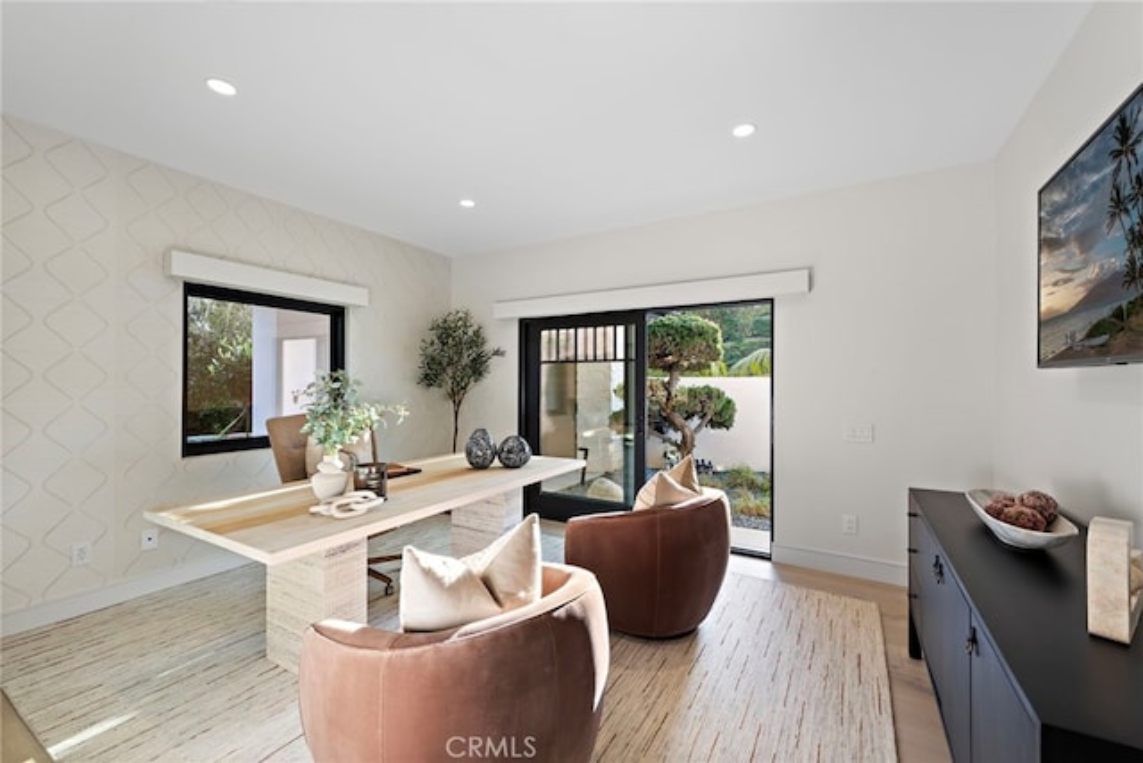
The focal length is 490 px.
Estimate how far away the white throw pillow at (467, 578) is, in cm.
127.1
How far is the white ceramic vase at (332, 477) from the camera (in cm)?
218.8
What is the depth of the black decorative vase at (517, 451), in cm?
300.4
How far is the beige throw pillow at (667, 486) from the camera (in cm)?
235.9
